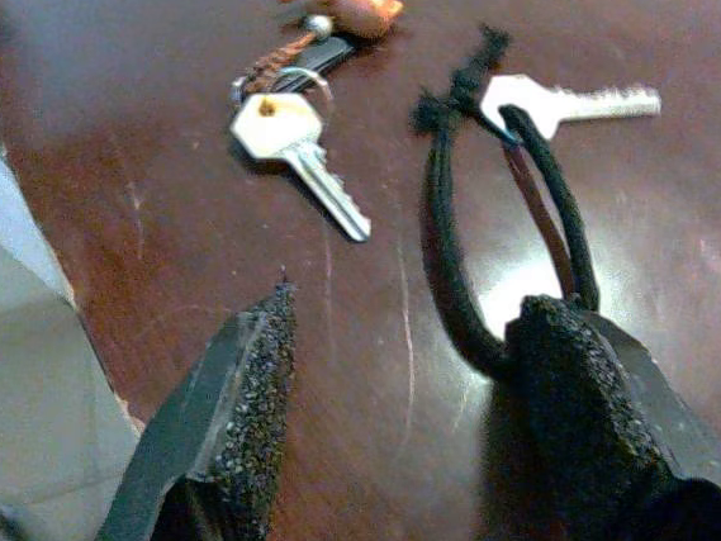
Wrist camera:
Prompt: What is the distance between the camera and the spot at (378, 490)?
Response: 96 mm.

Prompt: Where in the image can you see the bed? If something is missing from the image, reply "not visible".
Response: not visible

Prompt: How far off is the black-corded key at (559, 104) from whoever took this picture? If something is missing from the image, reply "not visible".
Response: 148 mm.

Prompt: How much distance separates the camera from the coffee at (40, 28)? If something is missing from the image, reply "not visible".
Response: not visible

